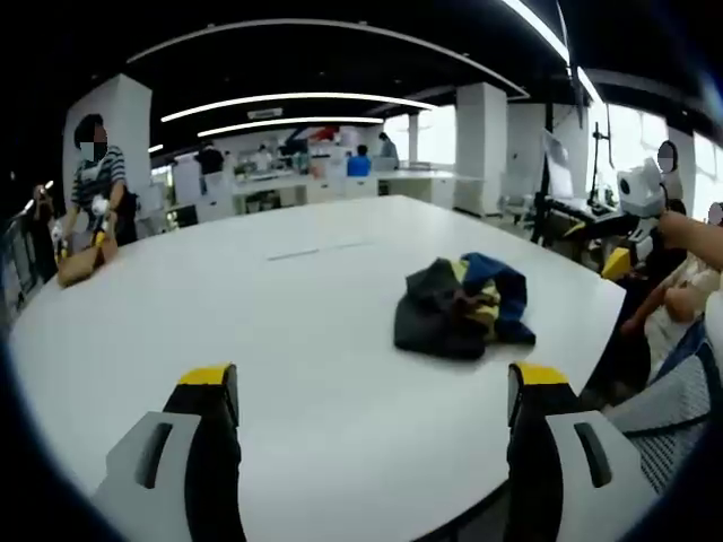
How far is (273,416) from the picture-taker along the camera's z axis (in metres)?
0.191

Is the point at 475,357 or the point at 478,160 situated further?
the point at 478,160

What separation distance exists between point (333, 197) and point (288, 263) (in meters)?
2.070

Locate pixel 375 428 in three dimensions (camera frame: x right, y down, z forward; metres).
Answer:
(0.004, 0.152, 0.187)

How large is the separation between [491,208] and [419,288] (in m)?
4.332

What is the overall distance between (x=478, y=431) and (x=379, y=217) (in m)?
0.784

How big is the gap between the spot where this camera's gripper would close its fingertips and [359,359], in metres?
0.159

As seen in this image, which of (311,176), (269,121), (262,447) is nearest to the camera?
(262,447)

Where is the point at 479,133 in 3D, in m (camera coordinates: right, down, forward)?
(1.942, -2.372, 3.516)

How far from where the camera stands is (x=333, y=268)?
0.492m

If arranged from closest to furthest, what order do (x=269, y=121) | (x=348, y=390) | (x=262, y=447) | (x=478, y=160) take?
(x=262, y=447) < (x=348, y=390) < (x=478, y=160) < (x=269, y=121)

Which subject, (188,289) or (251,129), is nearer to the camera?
(188,289)

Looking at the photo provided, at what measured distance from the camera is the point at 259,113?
4.833m

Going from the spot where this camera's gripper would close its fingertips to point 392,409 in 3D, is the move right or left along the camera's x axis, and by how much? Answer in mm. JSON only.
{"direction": "right", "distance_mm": 24}

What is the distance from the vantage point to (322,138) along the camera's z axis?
18.775 feet

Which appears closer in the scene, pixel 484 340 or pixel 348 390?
pixel 348 390

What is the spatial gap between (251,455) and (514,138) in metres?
5.462

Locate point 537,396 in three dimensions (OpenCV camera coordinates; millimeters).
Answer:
(64, 51, 66)

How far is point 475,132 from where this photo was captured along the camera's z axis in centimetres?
359.8

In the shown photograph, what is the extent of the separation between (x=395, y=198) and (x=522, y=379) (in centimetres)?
123.2

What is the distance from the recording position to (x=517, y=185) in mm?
3903

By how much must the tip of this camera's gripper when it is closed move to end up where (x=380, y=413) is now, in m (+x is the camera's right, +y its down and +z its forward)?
(0.011, 0.094, 0.078)

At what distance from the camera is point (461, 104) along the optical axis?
3.645 meters

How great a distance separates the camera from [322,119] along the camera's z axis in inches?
225.10

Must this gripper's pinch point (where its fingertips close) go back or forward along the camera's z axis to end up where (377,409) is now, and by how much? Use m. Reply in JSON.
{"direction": "forward", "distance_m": 0.083}

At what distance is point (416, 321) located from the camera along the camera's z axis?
30.6 centimetres

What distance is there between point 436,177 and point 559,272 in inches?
108.26
